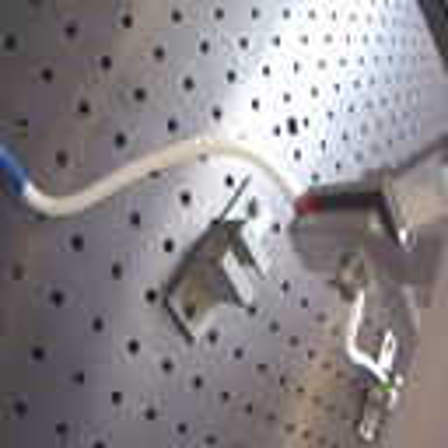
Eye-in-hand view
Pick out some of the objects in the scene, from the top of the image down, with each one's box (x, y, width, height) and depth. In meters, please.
- grey metal bracket: [168, 178, 105, 162]; 0.222 m
- grey metal bracket: [357, 329, 42, 112]; 0.346 m

